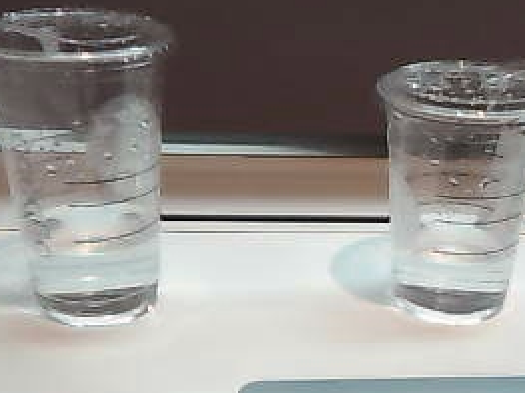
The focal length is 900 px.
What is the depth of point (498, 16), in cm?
67.7
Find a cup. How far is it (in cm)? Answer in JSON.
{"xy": [72, 74], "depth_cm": 41.1}
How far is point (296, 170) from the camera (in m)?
0.71
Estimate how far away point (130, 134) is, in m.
0.44
